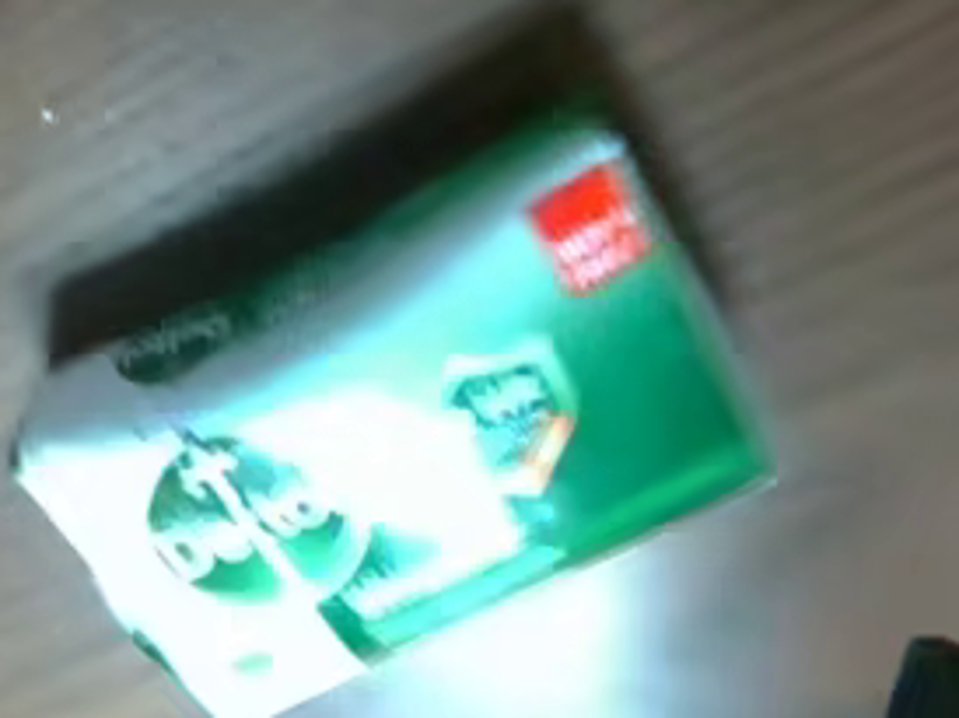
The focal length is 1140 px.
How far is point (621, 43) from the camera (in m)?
0.15
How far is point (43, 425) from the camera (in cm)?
14.7
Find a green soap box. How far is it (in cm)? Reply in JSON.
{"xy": [404, 429], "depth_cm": 13.9}
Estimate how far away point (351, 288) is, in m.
0.14
